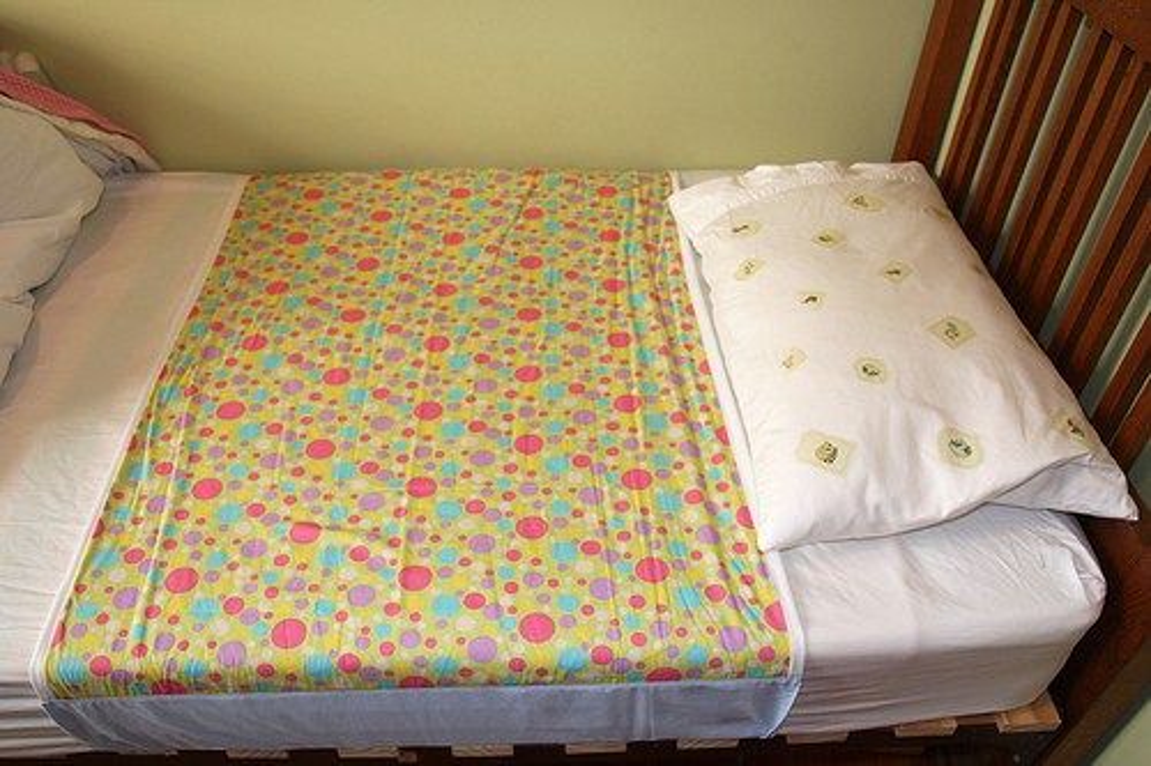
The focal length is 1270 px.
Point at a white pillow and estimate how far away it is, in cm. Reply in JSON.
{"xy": [880, 357], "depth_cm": 184.1}
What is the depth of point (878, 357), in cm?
184.1
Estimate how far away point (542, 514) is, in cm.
184.2
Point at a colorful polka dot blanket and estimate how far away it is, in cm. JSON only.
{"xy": [427, 454], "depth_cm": 192.1}
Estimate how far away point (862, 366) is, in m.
1.834
